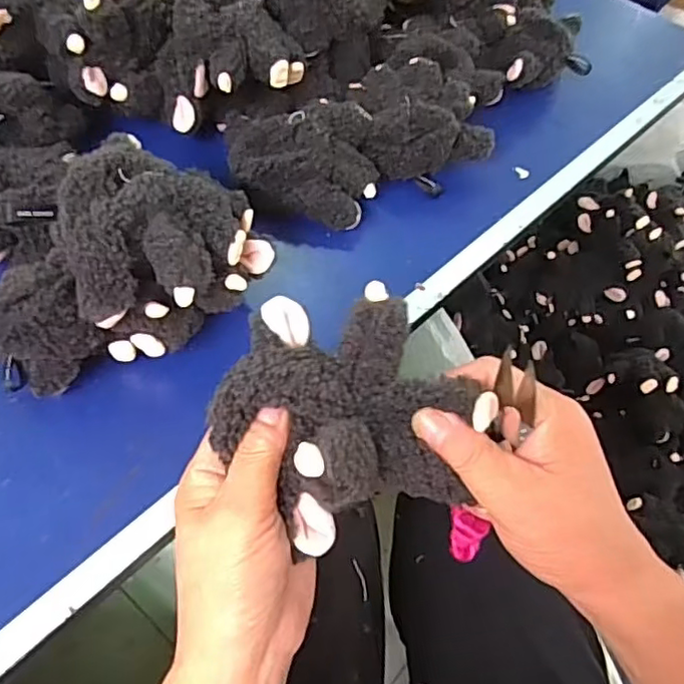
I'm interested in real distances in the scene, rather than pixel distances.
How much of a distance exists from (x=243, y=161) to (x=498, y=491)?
0.34 meters

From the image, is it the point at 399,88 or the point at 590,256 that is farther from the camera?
the point at 590,256

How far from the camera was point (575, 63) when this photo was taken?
62.8cm

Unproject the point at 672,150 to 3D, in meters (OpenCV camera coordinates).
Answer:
(0.631, -0.365, 1.201)

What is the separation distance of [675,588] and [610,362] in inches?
28.69

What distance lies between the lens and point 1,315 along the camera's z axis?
371 mm

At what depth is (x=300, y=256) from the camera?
1.658 feet

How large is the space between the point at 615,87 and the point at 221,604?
665 mm

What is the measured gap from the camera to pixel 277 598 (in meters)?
0.28

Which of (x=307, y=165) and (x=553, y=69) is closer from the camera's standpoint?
(x=307, y=165)

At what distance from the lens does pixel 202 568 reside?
0.903 ft

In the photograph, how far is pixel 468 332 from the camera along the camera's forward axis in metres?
0.95

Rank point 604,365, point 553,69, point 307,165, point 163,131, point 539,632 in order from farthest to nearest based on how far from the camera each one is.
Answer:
point 604,365 → point 553,69 → point 163,131 → point 307,165 → point 539,632

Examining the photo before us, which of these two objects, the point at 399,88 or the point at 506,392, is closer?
the point at 506,392

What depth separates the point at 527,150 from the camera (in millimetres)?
589

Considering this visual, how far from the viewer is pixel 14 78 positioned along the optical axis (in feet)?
1.55

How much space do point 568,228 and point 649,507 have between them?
47.7cm

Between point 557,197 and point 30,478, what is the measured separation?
1.543 feet

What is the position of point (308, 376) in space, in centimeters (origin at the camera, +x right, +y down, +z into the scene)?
(-1.5, 1.6, 28.8)

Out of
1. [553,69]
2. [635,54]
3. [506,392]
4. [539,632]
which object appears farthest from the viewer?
[635,54]

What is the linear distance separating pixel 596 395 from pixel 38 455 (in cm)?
81.8

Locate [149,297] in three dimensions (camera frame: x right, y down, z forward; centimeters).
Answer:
(-11.8, -2.8, 38.7)

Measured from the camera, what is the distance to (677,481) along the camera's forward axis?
88.5cm
